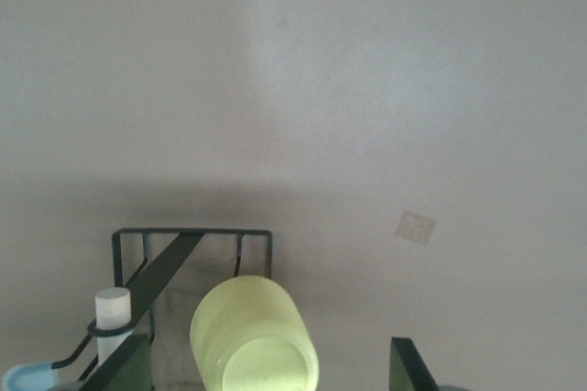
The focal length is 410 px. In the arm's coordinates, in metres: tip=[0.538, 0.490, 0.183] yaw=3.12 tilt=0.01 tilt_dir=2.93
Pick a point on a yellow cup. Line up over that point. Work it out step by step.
Yellow cup: at (258, 350)
Where the gripper would land: (283, 243)
Gap right in the image ≈ -0.011 m
Gap up in the image ≈ -0.020 m
Image right, in the arm's axes = (cos(yaw), sin(yaw)) = (cos(3.12), sin(3.12)) = (-1.000, 0.022)
Image up, in the arm's axes = (-sin(yaw), cos(yaw)) = (-0.022, -1.000)
Move = gap right × image right + gap up × image up = -0.011 × (-1.000, 0.022) + (-0.020) × (-0.022, -1.000) = (0.011, 0.020) m
Target = tip + move = (0.538, 0.490) + (0.011, 0.020) = (0.549, 0.510) m
Distance to move = √(0.011² + 0.020²) = 0.023 m
Lined up to begin with (within 0.02 m)? 0.023 ≥ 0.02, so no
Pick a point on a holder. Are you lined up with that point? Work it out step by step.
Holder: at (188, 244)
Where the gripper would land: (283, 243)
Gap right in the image ≈ -0.069 m
Gap up in the image ≈ 0.011 m
Image right, in the arm's axes = (cos(yaw), sin(yaw)) = (cos(3.12), sin(3.12)) = (-1.000, 0.022)
Image up, in the arm's axes = (-sin(yaw), cos(yaw)) = (-0.022, -1.000)
Move = gap right × image right + gap up × image up = -0.069 × (-1.000, 0.022) + 0.011 × (-0.022, -1.000) = (0.069, -0.013) m
Target = tip + move = (0.538, 0.490) + (0.069, -0.013) = (0.607, 0.477) m
Distance to move = √(0.069² + (-0.013)²) = 0.070 m
Lined up (within 0.02 m)? 0.070 ≥ 0.02, so no
